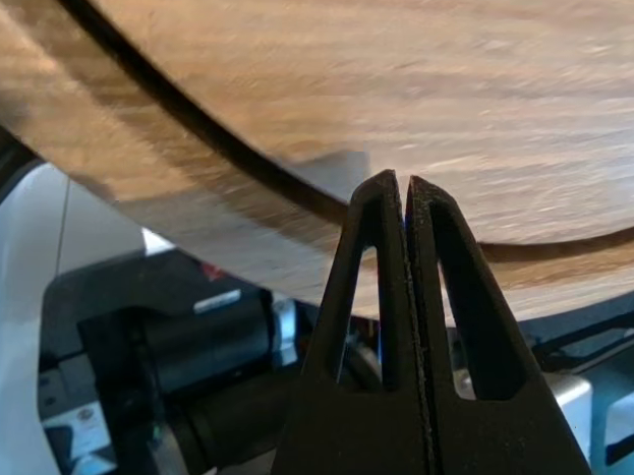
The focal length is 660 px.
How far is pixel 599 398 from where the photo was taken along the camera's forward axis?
1.546ft

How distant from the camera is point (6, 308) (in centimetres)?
47.0

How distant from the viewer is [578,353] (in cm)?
46.5

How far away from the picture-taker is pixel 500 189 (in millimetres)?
162

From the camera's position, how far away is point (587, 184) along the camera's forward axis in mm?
176

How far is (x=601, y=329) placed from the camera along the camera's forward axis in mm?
477

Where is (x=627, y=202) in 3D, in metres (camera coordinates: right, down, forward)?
(0.091, -0.010, 0.188)

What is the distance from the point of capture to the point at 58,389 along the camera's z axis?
0.57 metres

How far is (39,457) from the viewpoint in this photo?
1.853 feet

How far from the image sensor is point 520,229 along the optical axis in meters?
0.17
